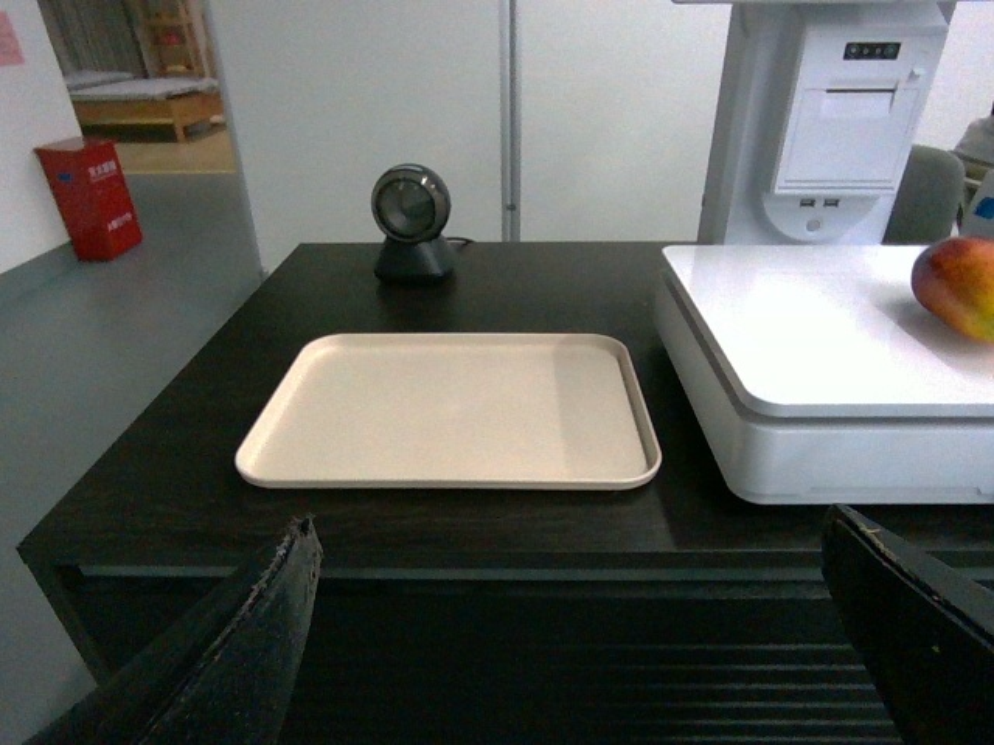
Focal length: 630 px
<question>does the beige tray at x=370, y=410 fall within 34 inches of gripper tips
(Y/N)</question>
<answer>Y</answer>
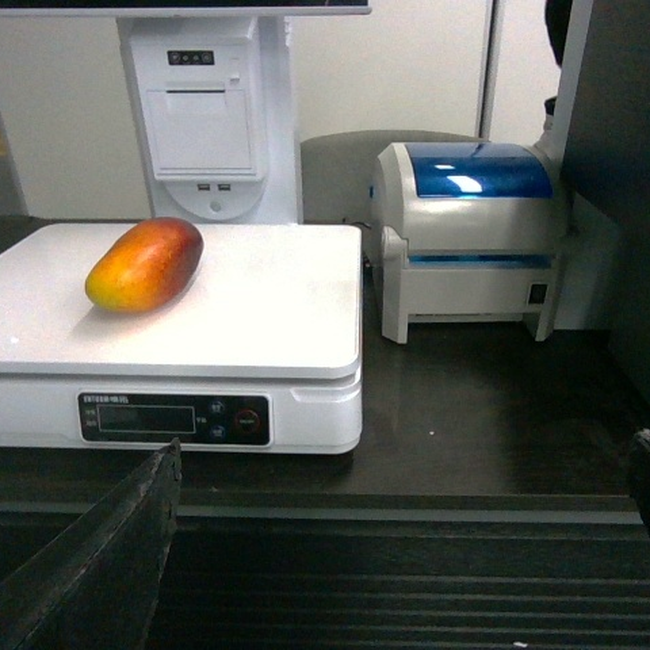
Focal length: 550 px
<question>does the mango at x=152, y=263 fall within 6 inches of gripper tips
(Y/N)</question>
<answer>N</answer>
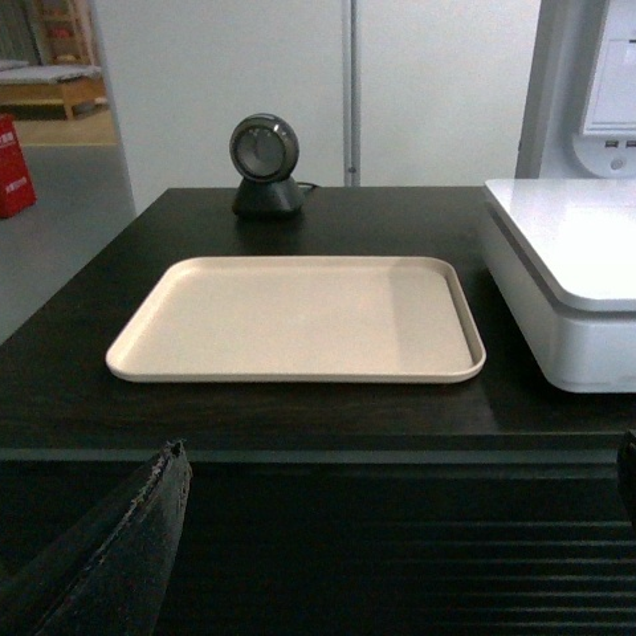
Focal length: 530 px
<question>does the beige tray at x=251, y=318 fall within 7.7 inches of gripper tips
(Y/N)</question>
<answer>N</answer>
